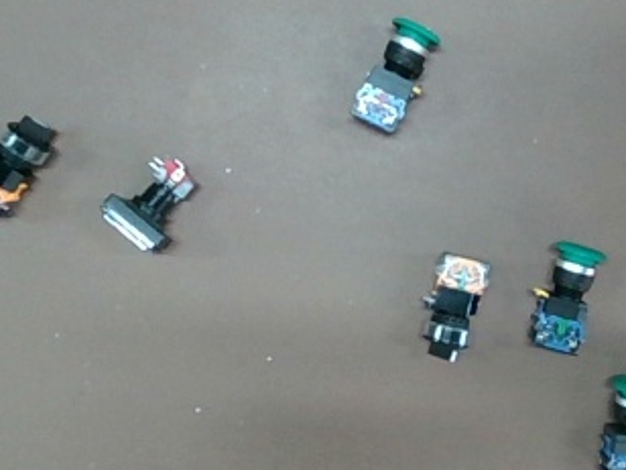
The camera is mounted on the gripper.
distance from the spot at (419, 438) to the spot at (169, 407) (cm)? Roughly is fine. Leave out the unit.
19
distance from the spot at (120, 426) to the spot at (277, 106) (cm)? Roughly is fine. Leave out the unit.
27
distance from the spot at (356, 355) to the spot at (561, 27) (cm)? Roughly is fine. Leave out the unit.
29
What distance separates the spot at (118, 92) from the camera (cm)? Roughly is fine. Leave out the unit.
60
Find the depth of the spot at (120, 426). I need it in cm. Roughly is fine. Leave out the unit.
61
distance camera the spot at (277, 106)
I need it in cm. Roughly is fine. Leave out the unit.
59
